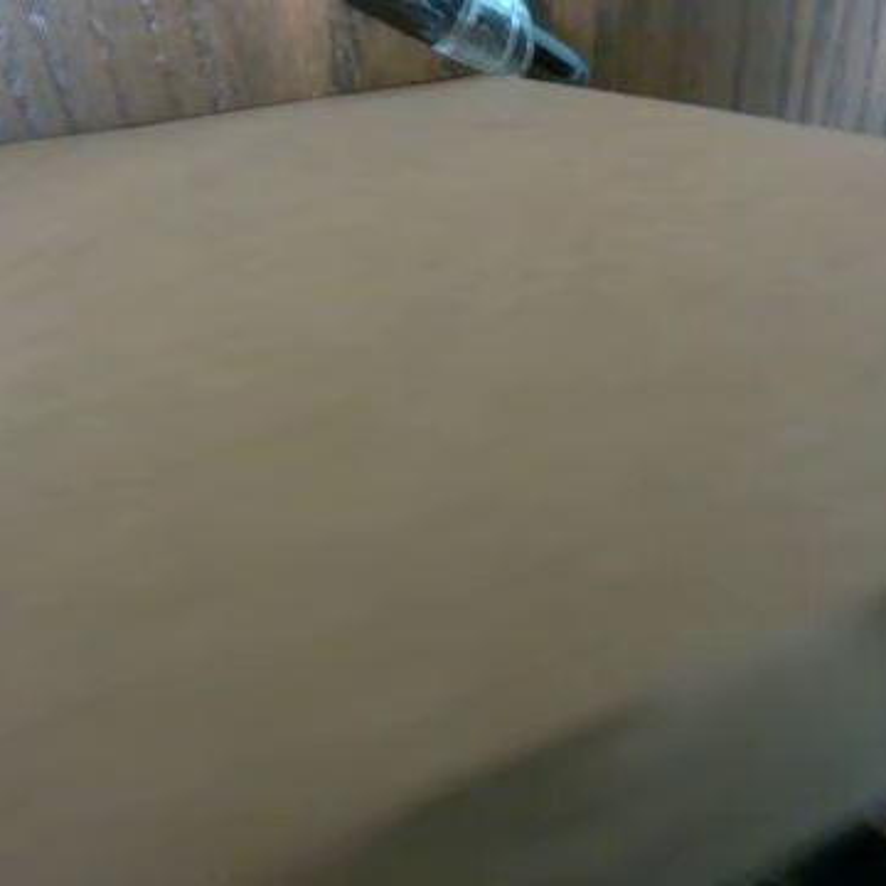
[request] how far should the hand go to the side and up or down to be in front of the dark grey pen
[reply] Move 0.5 cm right and 7.4 cm up.
[request] Along the gripper's forward direction, how far do the fingertips have left to the dark grey pen?
[reply] 4.3 cm in the pointing direction.
